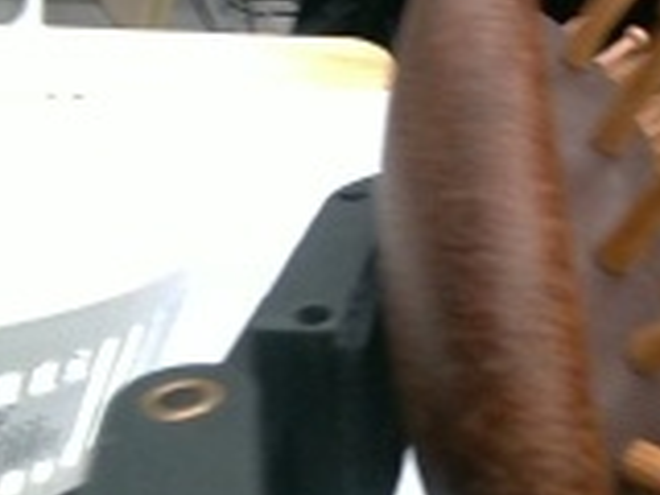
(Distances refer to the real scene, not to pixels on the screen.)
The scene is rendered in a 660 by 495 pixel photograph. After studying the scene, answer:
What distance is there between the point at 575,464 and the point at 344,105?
0.484 meters

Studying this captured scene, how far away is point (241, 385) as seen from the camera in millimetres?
75

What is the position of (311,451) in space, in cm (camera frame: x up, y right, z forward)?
(-1.8, -0.1, 8.1)

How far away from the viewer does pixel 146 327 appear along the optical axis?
0.778 feet

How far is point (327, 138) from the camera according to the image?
50.0cm

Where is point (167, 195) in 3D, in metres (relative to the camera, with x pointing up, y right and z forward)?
(0.023, -0.069, 0.420)

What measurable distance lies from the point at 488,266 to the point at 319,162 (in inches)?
16.22

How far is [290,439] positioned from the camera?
81 millimetres

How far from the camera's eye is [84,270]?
0.372 meters

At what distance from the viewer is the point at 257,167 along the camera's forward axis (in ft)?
1.500

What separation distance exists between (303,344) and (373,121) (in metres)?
0.460

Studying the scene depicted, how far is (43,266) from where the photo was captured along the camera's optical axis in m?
0.367

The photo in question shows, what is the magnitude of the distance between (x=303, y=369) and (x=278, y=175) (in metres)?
0.381

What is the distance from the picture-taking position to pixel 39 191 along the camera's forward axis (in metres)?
0.400

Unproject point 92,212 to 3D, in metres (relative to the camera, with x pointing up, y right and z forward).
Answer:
(0.015, -0.095, 0.399)

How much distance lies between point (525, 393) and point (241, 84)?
48.2cm

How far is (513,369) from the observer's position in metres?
0.066
